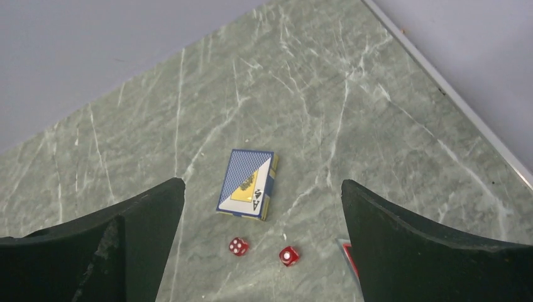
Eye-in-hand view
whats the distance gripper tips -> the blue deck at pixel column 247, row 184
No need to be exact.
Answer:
0.22 meters
